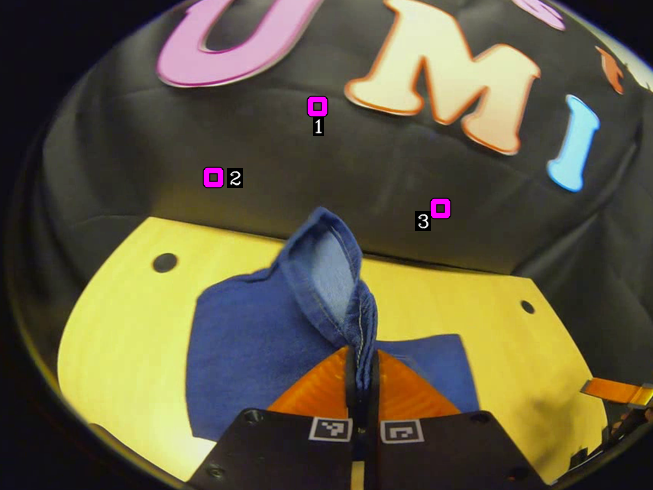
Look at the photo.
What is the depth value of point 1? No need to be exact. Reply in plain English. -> From the lens, point 1 is about 31cm away.
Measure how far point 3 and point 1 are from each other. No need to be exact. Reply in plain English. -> Between point 3 and point 1, the distance is 30cm.
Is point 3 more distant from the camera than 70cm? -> No
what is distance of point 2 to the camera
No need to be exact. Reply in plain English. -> Point 2 has a depth from the camera of 39cm.
